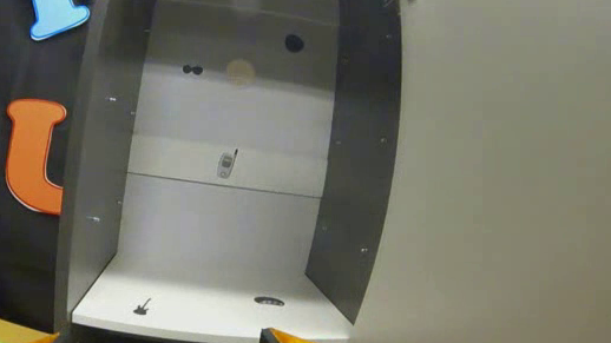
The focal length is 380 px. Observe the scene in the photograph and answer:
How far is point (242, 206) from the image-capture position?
61.5 centimetres

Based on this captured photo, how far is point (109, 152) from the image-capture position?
1.357 feet

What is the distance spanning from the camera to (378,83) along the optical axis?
48.9 centimetres

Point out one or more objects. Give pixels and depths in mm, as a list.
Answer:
- dark grey open-fronted cabinet [97,132]: 349 mm
- white shelf [205,315]: 386 mm

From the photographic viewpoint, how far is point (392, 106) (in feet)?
1.47

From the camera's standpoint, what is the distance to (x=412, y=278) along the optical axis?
346mm

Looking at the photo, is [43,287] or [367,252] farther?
[43,287]

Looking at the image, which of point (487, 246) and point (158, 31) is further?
point (158, 31)

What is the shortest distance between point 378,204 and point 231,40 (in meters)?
0.38

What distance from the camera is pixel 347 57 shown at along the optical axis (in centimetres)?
60.0

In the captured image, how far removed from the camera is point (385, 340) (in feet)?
1.14

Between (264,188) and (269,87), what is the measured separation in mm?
189

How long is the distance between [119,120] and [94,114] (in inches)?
4.64

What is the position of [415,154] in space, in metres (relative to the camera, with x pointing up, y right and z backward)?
(0.019, 0.119, -0.390)

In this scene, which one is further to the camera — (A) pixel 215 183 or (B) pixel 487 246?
(A) pixel 215 183

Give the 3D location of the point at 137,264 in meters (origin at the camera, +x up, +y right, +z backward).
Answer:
(-0.166, -0.250, -0.519)

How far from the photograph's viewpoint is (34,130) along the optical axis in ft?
2.15

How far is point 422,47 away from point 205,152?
379mm
